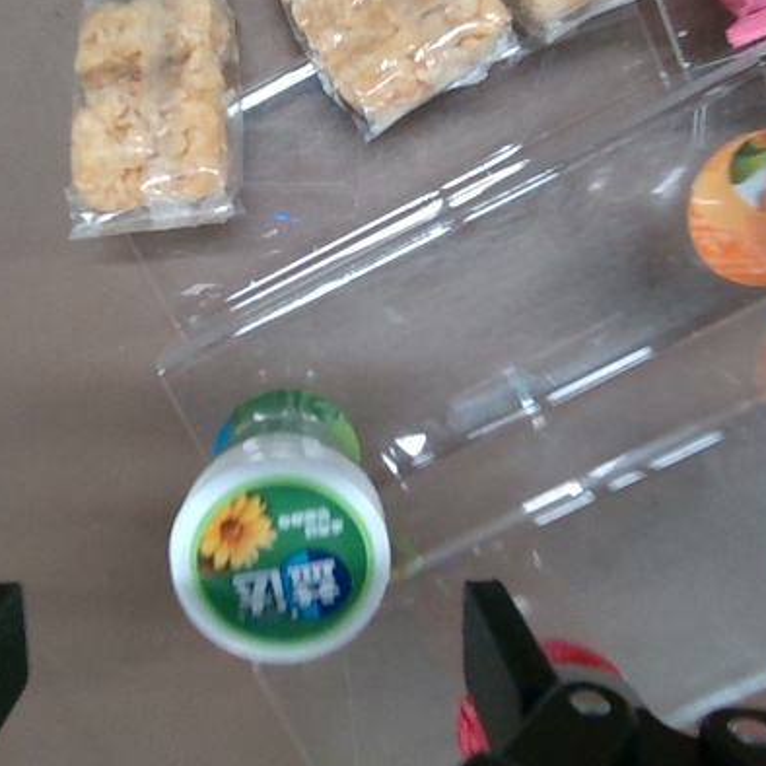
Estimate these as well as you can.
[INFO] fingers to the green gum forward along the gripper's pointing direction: 0.03 meters
